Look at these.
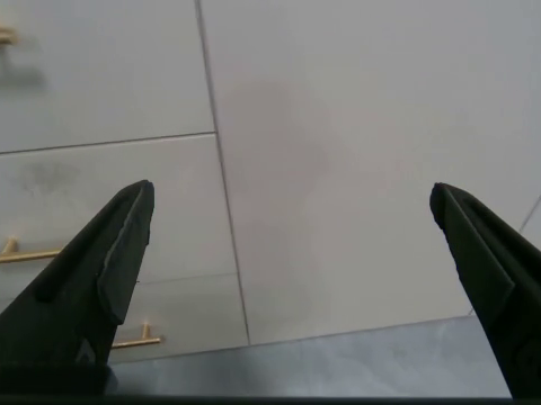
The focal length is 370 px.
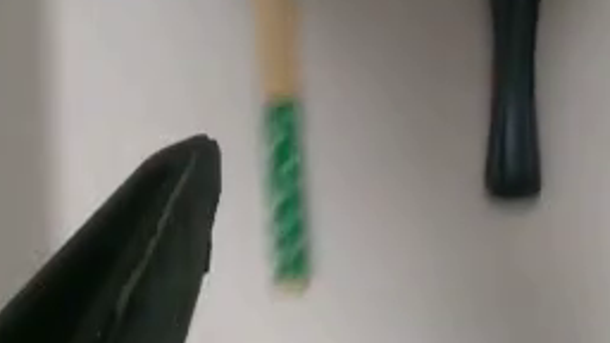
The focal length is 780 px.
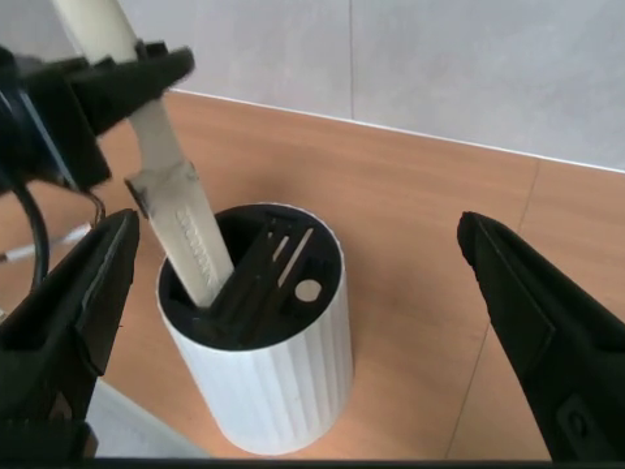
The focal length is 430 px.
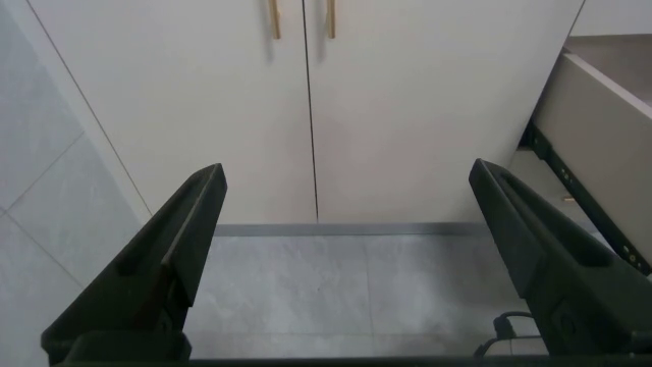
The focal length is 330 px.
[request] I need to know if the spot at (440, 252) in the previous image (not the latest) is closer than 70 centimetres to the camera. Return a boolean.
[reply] True
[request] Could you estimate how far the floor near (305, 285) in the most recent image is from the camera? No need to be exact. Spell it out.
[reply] Eighty-seven centimetres.
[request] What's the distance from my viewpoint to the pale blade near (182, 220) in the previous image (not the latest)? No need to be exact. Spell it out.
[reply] Twenty-nine centimetres.
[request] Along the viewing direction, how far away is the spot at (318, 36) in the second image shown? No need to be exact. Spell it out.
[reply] Thirty-two centimetres.
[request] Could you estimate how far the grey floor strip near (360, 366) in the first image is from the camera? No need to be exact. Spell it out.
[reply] Seventy-five centimetres.
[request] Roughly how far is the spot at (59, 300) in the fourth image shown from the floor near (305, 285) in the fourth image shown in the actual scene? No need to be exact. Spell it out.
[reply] Fifty-one centimetres.
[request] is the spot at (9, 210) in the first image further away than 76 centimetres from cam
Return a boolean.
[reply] False
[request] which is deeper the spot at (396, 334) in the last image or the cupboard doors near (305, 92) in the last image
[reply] The spot at (396, 334) in the last image.
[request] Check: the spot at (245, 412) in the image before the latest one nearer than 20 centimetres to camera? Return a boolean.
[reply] False
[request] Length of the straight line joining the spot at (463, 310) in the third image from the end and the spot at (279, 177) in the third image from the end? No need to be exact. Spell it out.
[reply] Nine centimetres.
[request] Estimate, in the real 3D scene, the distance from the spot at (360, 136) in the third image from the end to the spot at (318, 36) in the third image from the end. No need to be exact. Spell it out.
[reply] Four centimetres.
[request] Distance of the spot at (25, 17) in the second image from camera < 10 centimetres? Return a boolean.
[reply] False
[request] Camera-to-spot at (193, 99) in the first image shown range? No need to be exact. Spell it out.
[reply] Thirty-three centimetres.
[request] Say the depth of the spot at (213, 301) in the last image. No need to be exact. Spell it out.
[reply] Eighty-four centimetres.
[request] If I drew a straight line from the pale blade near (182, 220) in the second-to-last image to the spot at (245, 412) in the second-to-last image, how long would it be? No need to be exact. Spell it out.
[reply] Seventeen centimetres.
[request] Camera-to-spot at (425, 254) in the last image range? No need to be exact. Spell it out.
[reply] Ninety-two centimetres.
